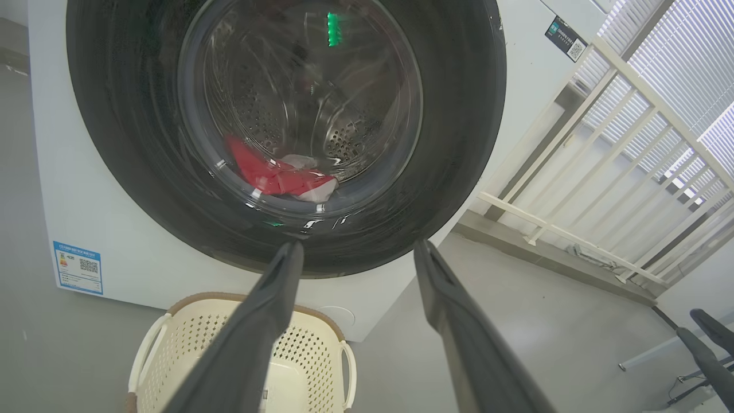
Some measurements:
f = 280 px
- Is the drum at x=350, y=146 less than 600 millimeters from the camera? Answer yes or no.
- yes
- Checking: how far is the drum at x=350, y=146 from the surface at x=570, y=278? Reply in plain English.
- I get 2079 millimeters.
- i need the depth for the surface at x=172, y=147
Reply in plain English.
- Roughly 345 millimeters from the viewpoint.
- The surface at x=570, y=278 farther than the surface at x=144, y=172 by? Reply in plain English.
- by 1540 millimeters
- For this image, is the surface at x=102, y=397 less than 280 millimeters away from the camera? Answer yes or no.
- no
